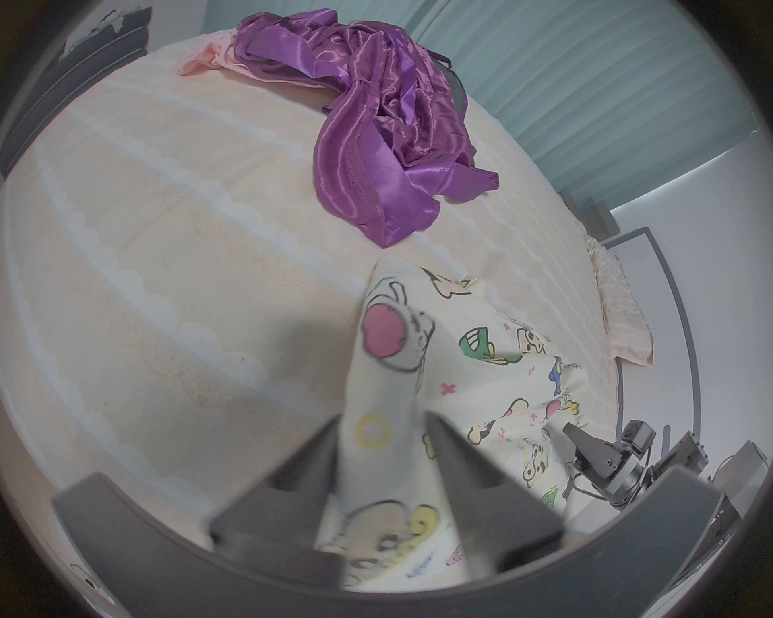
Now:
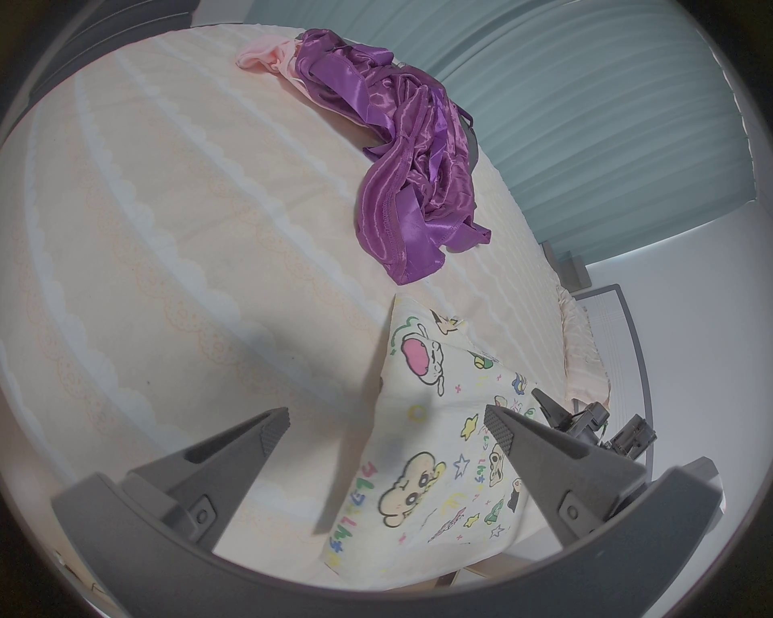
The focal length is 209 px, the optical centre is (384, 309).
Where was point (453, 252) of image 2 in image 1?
[455, 203]
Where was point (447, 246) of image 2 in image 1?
[444, 196]
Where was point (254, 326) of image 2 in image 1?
[193, 327]
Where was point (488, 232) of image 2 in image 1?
[495, 175]
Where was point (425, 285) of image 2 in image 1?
[420, 243]
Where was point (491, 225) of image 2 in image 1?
[500, 172]
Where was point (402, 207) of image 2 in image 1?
[368, 153]
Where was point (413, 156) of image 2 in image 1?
[380, 101]
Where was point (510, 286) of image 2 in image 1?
[532, 237]
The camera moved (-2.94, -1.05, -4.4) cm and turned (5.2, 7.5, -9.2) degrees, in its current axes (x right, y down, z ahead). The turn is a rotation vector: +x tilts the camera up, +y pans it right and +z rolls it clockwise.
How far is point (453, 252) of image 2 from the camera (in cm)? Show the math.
In image 1: (455, 203)
Lens distortion: too large to triangulate
Depth ~ 29.1 cm
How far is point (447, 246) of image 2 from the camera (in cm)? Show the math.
In image 1: (444, 196)
Lens distortion: too large to triangulate
Depth ~ 28.1 cm
